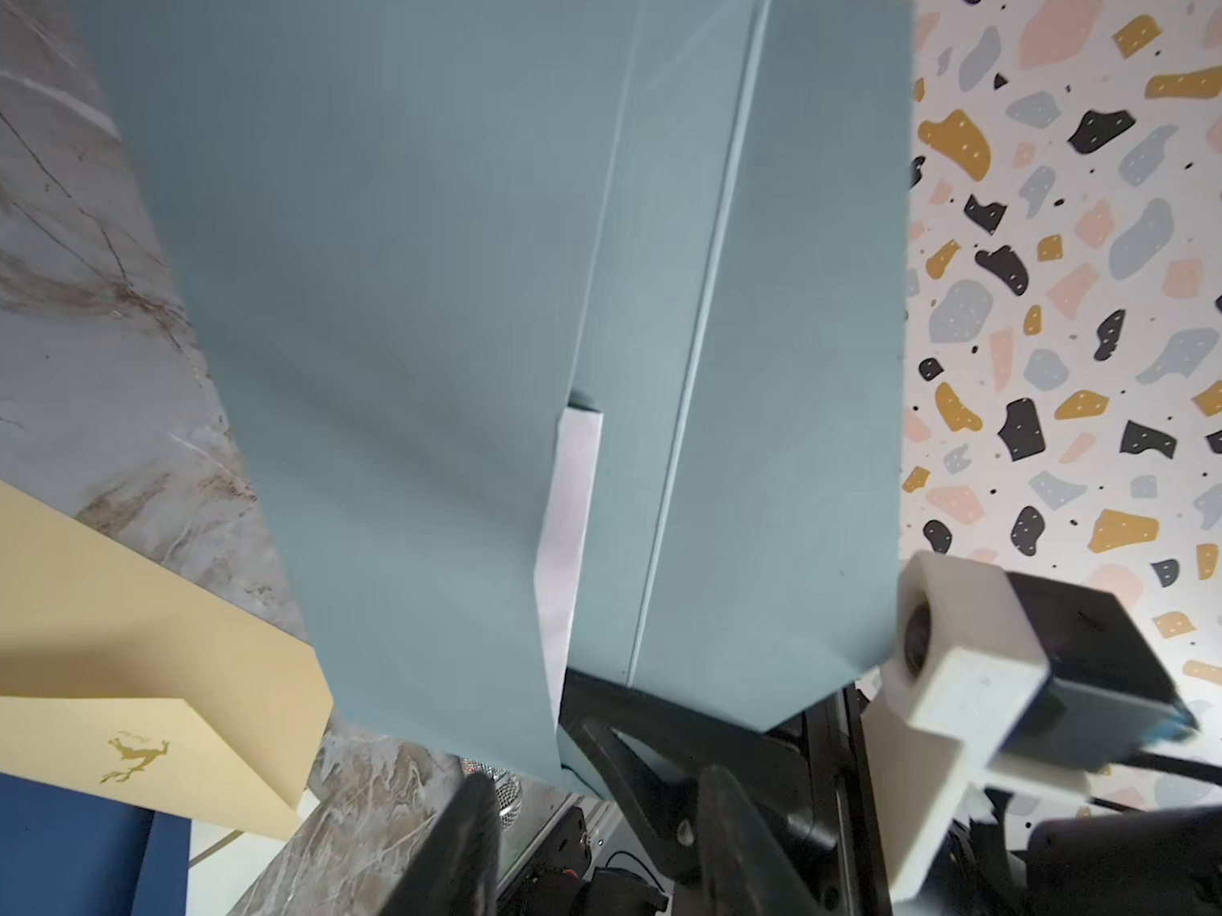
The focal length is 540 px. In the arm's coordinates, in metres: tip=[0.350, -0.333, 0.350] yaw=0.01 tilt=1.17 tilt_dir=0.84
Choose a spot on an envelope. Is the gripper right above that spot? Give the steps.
Envelope: at (39, 660)
Spot straight below the gripper: (55, 714)
Gap right in the picture: about 0.000 m
Gap up in the picture: about 0.022 m
Picture right, in the arm's axes = (cos(yaw), sin(yaw)) = (cos(0.01), sin(0.01)) = (1.000, 0.010)
Picture up, in the arm's axes = (-sin(yaw), cos(yaw)) = (-0.010, 1.000)
Move = gap right * picture right + gap up * picture up = 0.000 * (1.000, 0.010) + 0.022 * (-0.010, 1.000) = (0.000, 0.022) m
Goal = tip + move = (0.350, -0.333) + (0.000, 0.022) = (0.350, -0.311) m
Length of the move = sqrt(0.000^2 + 0.022^2) = 0.022 m
Lined up (within 0.02 m)? 0.022 >= 0.02, so no
